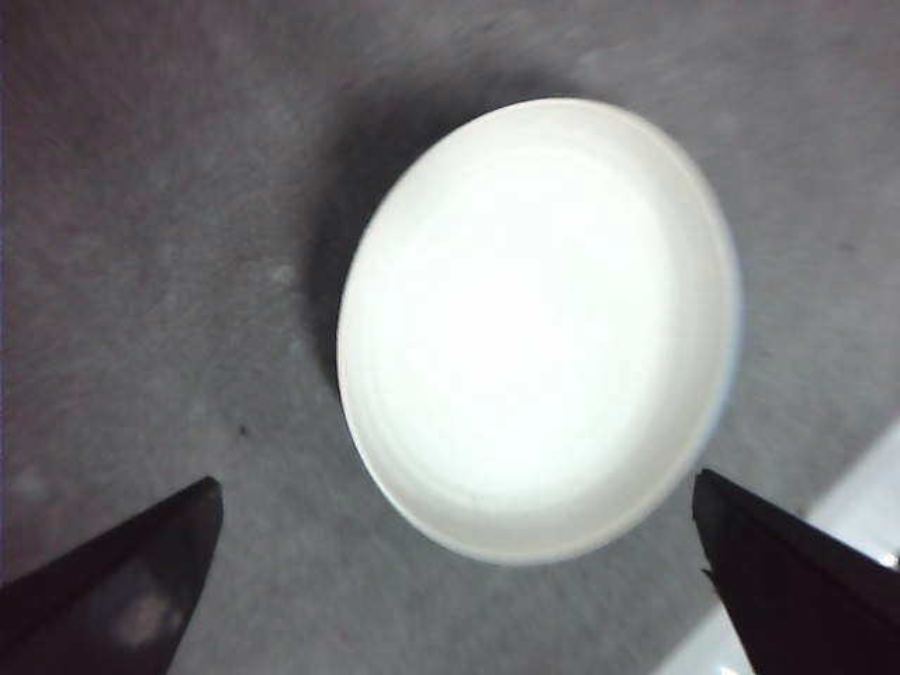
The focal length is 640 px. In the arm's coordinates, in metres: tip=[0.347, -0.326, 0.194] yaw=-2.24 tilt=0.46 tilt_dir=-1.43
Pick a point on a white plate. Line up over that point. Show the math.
White plate: at (542, 324)
Where the gripper would land: (350, 400)
Error right in the picture ~ 0.096 m
Error up in the picture ~ 0.030 m
Picture right, in the arm's axes = (cos(yaw), sin(yaw)) = (cos(-2.24), sin(-2.24)) = (-0.620, -0.784)
Picture up, in the arm's axes = (-sin(yaw), cos(yaw)) = (0.784, -0.620)
Move = error right * picture right + error up * picture up = 0.096 * (-0.620, -0.784) + 0.030 * (0.784, -0.620) = (-0.036, -0.094) m
Target = tip + move = (0.347, -0.326) + (-0.036, -0.094) = (0.311, -0.420) m
Length of the move = sqrt((-0.036)**2 + (-0.094)**2) = 0.101 m
Lined up before the move (within 0.02 m)? 0.101 >= 0.02, so no
